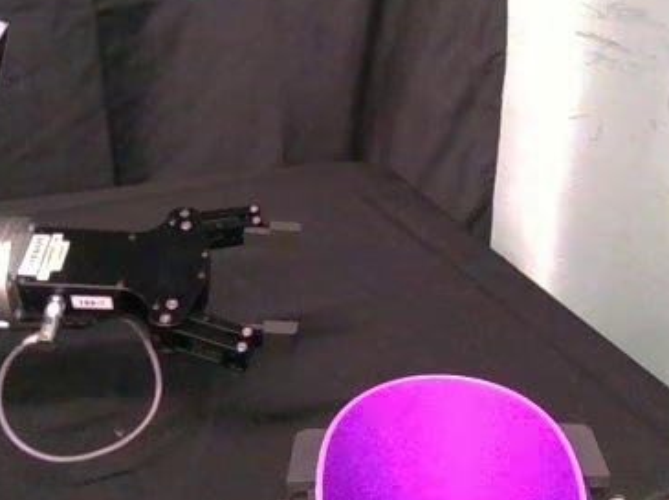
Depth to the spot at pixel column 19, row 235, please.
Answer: 0.401 m.
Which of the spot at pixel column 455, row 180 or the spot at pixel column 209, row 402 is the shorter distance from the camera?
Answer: The spot at pixel column 209, row 402.
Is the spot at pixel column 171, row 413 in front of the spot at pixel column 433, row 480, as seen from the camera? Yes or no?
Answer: No.
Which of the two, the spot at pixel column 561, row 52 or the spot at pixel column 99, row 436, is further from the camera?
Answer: The spot at pixel column 561, row 52.
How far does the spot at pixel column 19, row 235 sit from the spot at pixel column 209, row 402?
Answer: 0.164 m.
